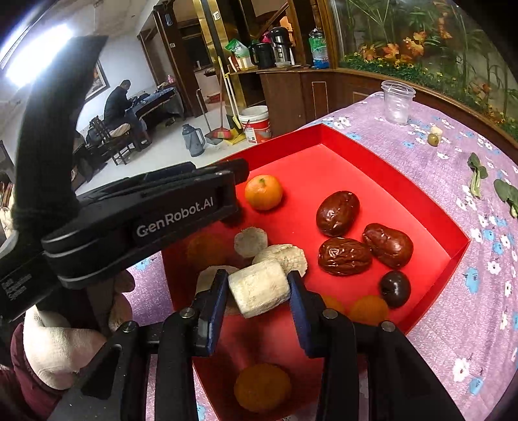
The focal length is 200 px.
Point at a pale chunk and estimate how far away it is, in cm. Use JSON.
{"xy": [259, 287], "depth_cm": 10.3}
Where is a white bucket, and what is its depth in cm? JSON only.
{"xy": [254, 119], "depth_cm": 163.9}
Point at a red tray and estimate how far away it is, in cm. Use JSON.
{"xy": [315, 161], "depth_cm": 23.5}
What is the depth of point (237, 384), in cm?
8.9
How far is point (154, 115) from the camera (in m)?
3.065
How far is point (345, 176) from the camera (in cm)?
21.0
